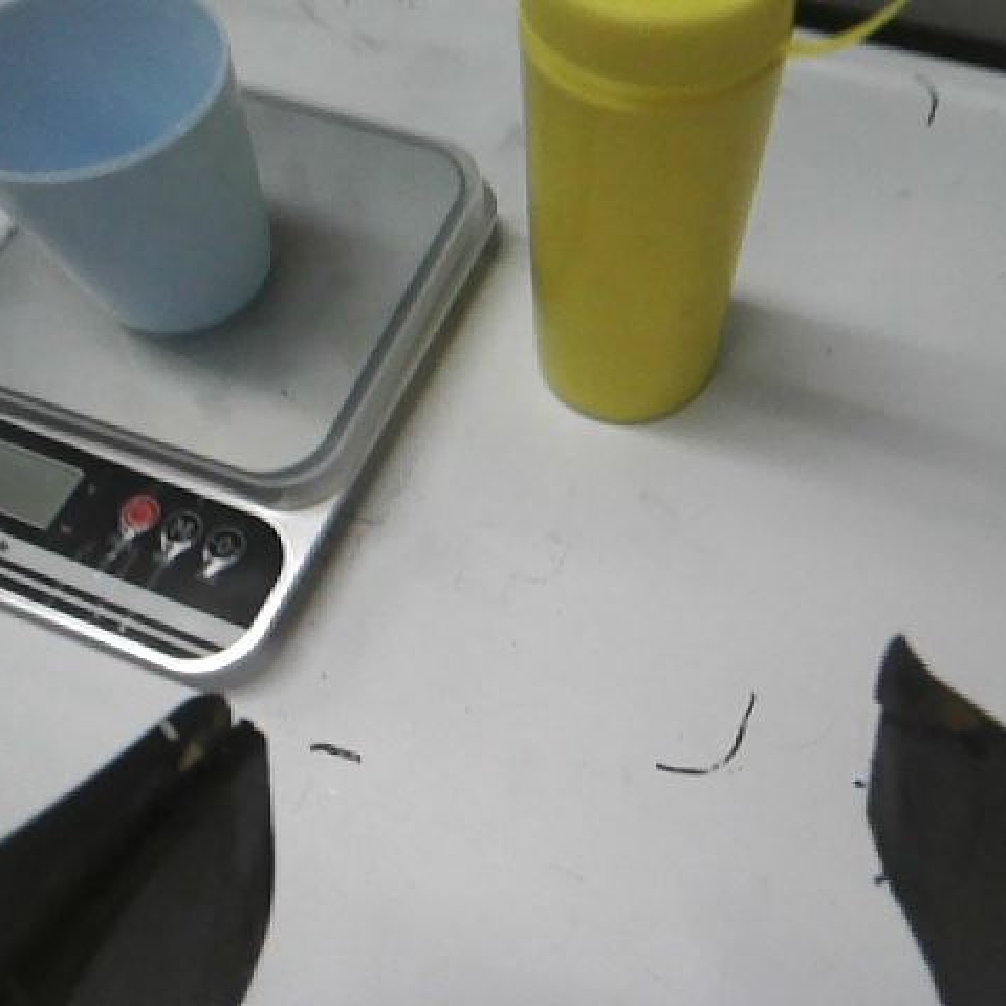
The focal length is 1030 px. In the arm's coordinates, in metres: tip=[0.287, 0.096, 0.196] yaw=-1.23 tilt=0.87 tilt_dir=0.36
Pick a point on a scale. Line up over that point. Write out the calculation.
Scale: at (137, 491)
Going straight down, the gripper lands at: (588, 939)
Offset right in the picture: about -0.132 m
Offset up in the picture: about 0.124 m
Picture right, in the arm's axes = (cos(yaw), sin(yaw)) = (cos(-1.23), sin(-1.23)) = (0.334, -0.942)
Picture up, in the arm's axes = (-sin(yaw), cos(yaw)) = (0.942, 0.334)
Move = offset right * picture right + offset up * picture up = -0.132 * (0.334, -0.942) + 0.124 * (0.942, 0.334) = (0.073, 0.166) m
New position = tip + move = (0.287, 0.096) + (0.073, 0.166) = (0.360, 0.262) m
Distance to move = sqrt(0.073^2 + 0.166^2) = 0.181 m
Already lined up (within 0.02 m)? 0.181 >= 0.02, so no
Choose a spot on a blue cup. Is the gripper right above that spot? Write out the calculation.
Blue cup: at (91, 114)
Going straight down, the gripper lands at: (588, 939)
Offset right in the picture: about -0.133 m
Offset up in the picture: about 0.209 m
Picture right, in the arm's axes = (cos(yaw), sin(yaw)) = (cos(-1.23), sin(-1.23)) = (0.334, -0.942)
Picture up, in the arm's axes = (-sin(yaw), cos(yaw)) = (0.942, 0.334)
Move = offset right * picture right + offset up * picture up = -0.133 * (0.334, -0.942) + 0.209 * (0.942, 0.334) = (0.152, 0.195) m
New position = tip + move = (0.287, 0.096) + (0.152, 0.195) = (0.439, 0.291) m
Distance to move = sqrt(0.152^2 + 0.195^2) = 0.247 m
Lined up (within 0.02 m)? 0.247 >= 0.02, so no
